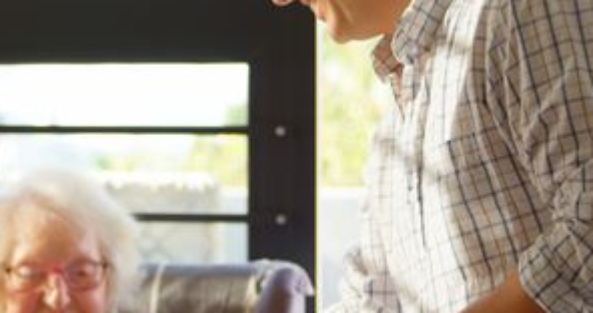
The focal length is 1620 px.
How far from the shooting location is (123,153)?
333 cm

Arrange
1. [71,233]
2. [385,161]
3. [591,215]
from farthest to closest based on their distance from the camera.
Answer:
1. [71,233]
2. [385,161]
3. [591,215]

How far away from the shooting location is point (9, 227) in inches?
111

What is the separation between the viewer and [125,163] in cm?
334

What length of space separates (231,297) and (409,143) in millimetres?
1413

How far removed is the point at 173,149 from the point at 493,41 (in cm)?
195

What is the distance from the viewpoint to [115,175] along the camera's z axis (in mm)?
3330

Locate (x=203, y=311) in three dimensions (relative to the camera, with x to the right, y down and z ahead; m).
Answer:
(-0.17, 0.28, 2.93)

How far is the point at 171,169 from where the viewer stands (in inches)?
131

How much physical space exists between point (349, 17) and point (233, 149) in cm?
168

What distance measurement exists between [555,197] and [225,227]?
1976mm

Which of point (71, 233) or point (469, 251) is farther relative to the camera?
point (71, 233)

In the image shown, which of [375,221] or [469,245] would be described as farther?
[375,221]

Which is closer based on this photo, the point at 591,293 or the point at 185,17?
the point at 591,293

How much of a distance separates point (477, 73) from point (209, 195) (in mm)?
1912

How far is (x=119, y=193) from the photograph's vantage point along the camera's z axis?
3319mm

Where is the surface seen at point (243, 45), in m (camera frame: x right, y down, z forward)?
(-0.11, -0.22, 3.27)

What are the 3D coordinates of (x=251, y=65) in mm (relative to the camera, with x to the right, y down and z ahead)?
(-91, -184, 3272)

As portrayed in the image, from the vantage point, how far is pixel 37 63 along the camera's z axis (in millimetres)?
3330

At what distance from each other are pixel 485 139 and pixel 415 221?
16cm

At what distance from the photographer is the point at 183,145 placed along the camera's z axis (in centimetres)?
332

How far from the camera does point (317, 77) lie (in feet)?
10.7

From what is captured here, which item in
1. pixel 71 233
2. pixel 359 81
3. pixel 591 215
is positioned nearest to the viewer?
pixel 591 215
